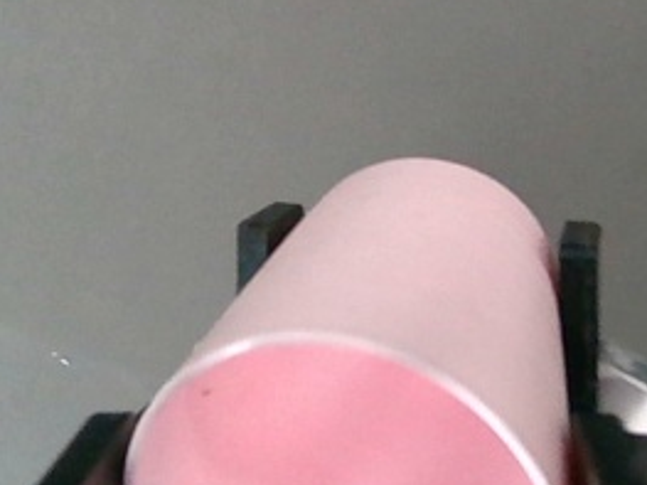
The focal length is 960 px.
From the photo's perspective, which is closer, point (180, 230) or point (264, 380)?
point (264, 380)

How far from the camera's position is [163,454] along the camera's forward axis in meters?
0.152

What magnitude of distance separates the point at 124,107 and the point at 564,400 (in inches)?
18.83

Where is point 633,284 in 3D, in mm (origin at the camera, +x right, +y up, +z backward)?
(211, -28, -641)

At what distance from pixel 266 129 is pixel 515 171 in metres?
0.158

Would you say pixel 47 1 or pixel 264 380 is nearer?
pixel 264 380

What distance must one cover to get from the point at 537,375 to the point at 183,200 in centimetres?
50.3

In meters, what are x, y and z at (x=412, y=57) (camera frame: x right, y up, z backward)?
(0.053, 0.109, -0.555)

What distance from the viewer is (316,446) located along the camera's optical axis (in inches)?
7.11

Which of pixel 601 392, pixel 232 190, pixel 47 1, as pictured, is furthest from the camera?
pixel 232 190

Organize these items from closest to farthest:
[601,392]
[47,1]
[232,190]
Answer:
[601,392] < [47,1] < [232,190]

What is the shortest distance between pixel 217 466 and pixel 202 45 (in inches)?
16.75

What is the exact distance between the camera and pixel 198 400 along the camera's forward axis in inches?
6.25

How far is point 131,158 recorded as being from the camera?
0.608m

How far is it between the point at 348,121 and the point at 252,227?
1.349 feet

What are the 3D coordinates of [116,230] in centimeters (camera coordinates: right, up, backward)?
(-13.5, 1.0, -64.1)

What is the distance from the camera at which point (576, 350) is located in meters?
0.162

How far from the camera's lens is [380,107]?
57.5 centimetres

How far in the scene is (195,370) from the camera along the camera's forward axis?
13.3 centimetres

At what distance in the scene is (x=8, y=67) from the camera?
576 mm

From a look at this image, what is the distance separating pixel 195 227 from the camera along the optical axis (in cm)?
63.6

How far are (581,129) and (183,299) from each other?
29.3cm
